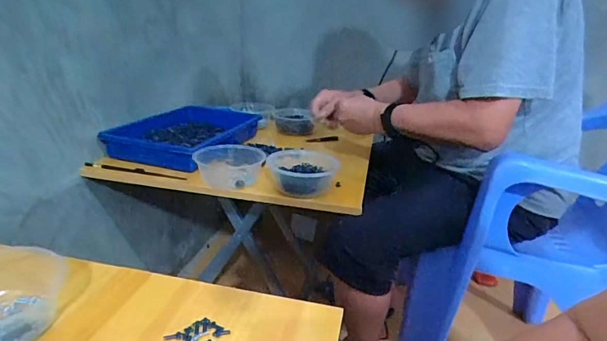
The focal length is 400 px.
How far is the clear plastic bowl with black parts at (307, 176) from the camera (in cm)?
76.8
